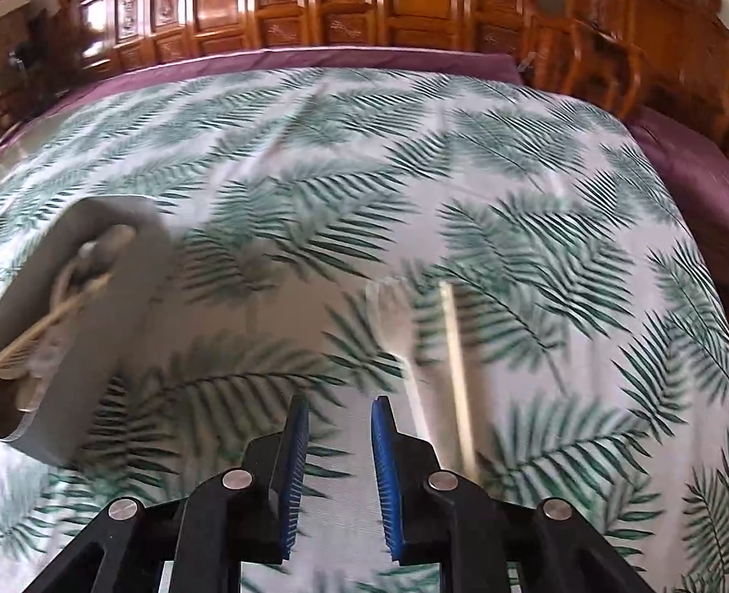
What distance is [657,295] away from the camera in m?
0.255

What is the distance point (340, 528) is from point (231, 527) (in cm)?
12.9

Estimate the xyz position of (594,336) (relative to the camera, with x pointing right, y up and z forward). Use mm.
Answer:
(165, -26, 232)

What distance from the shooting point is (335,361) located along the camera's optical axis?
0.225 m

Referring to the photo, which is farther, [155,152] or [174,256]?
[155,152]

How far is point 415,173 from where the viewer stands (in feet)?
1.128

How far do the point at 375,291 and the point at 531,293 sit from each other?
114mm

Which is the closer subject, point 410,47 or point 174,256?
point 174,256

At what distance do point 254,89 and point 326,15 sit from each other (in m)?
0.757

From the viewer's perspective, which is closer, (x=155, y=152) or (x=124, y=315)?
(x=124, y=315)

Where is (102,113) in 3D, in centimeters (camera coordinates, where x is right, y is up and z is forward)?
(-51.1, 37.5, 54.8)

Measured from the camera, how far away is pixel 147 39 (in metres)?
1.072

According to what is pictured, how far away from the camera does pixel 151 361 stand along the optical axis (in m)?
0.224

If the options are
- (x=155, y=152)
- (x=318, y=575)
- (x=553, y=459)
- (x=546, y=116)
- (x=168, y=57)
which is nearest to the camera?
(x=318, y=575)

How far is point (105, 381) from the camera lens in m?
0.206

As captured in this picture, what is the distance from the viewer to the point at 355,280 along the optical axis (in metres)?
0.263

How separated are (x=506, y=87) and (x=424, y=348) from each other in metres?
0.488

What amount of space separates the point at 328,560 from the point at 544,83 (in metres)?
0.941

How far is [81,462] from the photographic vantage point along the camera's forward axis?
0.175 metres

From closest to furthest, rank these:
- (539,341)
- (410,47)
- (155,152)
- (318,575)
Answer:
(318,575) < (539,341) < (155,152) < (410,47)

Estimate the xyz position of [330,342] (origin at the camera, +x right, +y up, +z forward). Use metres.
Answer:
(-0.021, -0.029, 0.233)

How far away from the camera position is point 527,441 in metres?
0.191

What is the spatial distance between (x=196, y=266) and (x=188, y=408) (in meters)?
0.119
